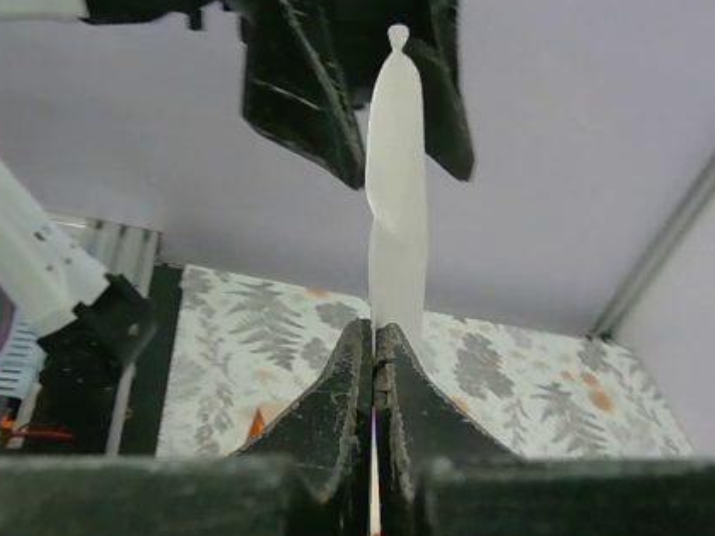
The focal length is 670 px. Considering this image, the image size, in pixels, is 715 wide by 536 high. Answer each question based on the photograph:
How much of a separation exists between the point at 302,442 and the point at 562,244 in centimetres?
97.1

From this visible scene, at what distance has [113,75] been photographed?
30.21 inches

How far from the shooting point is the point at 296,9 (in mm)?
282

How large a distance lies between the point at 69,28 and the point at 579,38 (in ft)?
1.922

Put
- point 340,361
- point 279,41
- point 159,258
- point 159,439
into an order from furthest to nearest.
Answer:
point 159,258 > point 159,439 > point 279,41 > point 340,361

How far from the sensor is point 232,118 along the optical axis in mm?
816

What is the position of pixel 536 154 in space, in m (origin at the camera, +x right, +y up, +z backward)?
(0.243, 0.154, -0.894)

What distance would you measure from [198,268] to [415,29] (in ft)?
1.978

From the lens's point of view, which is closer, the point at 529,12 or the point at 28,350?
the point at 28,350

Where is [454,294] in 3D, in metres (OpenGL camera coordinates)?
(0.152, -0.041, -1.040)

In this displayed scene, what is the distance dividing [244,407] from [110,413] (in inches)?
5.46

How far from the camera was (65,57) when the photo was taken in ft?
2.452

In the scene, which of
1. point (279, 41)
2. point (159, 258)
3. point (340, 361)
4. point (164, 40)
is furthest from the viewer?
point (159, 258)

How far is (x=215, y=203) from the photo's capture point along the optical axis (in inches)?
35.03

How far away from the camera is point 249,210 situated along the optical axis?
0.903 meters

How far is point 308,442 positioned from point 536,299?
1024mm

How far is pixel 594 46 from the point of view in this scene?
805mm

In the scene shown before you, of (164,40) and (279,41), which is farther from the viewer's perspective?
(164,40)

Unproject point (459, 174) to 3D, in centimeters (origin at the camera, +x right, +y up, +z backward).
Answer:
(4.8, 4.3, -31.0)

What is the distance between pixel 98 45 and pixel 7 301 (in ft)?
0.964

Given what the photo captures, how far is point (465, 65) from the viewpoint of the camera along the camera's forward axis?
804 millimetres

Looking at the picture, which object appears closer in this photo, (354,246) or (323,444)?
(323,444)

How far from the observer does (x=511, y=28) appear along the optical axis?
781mm
